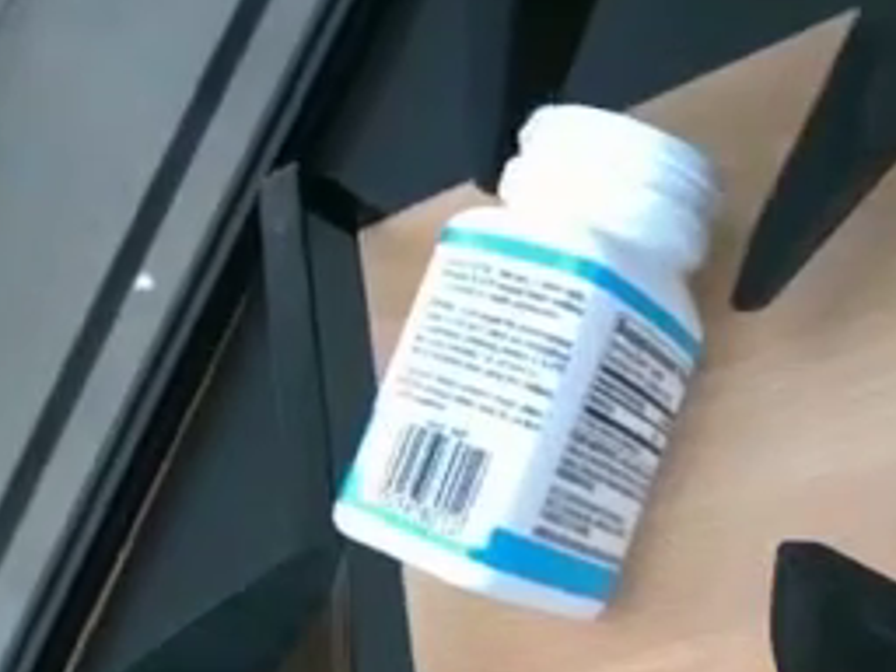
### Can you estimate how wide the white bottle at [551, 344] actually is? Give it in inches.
It's about 1.9 inches across.

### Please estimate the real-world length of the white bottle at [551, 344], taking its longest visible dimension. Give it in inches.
3.2 inches, roughly.

